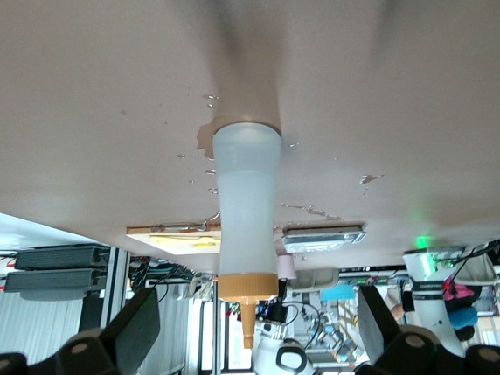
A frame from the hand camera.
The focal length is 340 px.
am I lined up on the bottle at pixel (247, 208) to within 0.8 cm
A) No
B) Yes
A
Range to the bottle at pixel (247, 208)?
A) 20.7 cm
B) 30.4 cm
B
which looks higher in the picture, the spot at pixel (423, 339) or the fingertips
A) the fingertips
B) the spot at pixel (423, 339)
A
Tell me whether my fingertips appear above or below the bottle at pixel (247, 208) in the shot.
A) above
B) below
B
